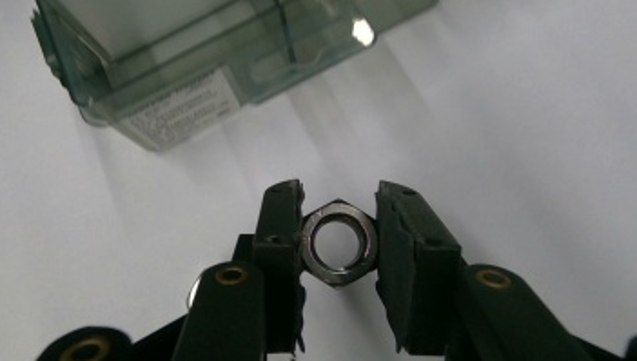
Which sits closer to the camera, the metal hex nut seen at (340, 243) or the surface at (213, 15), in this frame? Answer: The metal hex nut seen at (340, 243).
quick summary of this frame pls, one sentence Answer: A black two-finger gripper has a metal hex nut between its jaws, with a translucent plastic box with a printed label at the top left on a white surface.
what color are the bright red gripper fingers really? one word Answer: Black
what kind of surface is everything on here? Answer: Plain white surface
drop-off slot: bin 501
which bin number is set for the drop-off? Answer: The drop-off is bin 501.
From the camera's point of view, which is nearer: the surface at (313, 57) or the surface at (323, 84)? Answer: The surface at (313, 57).
